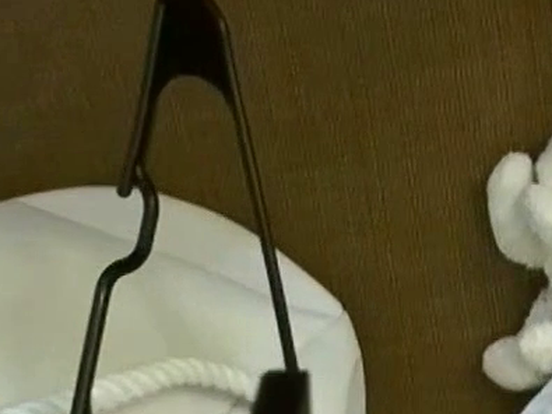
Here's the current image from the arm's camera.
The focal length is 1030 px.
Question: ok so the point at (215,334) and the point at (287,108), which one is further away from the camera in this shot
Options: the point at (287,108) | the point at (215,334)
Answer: the point at (287,108)

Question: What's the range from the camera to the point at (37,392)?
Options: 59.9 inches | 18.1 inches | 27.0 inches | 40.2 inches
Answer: 18.1 inches

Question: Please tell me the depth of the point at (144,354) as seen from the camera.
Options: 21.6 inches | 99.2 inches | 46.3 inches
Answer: 21.6 inches

